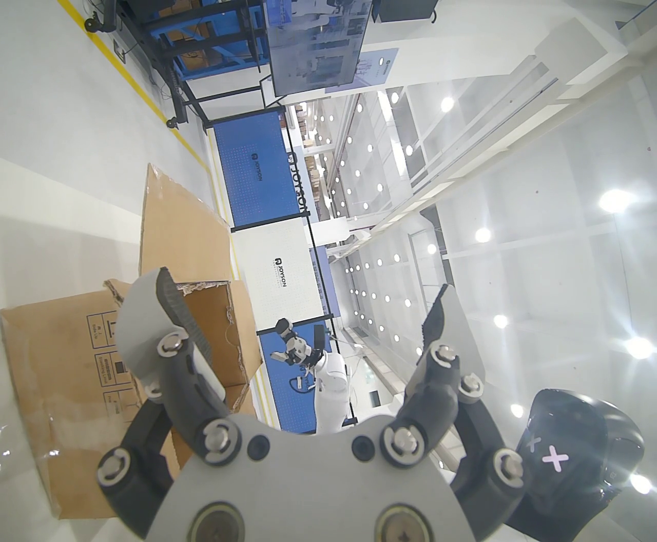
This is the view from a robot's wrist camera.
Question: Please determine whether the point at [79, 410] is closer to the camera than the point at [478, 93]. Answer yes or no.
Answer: Yes.

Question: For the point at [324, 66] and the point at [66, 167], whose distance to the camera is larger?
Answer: The point at [324, 66].

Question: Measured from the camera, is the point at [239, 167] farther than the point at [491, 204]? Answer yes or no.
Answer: No.

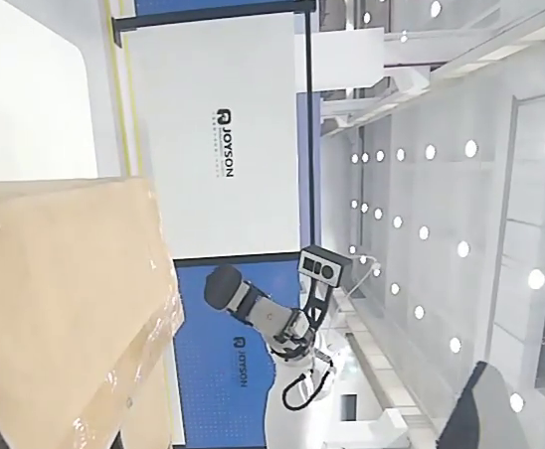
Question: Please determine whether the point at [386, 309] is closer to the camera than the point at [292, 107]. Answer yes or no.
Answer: No.

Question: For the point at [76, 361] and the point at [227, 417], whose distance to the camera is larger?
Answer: The point at [227, 417].

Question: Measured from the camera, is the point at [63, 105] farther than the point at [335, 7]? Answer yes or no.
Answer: No.

